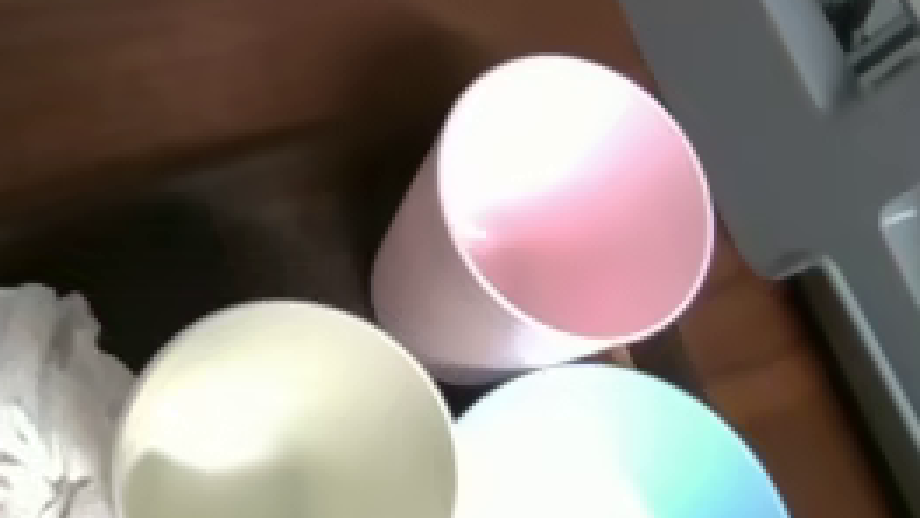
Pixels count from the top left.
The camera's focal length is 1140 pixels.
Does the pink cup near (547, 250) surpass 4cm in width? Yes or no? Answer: yes
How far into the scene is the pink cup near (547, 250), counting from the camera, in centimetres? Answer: I'd estimate 32.7cm.
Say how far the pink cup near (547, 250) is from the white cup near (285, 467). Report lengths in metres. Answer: Close to 0.107m.
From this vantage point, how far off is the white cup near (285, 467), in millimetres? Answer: The camera is 276mm from the white cup near (285, 467).
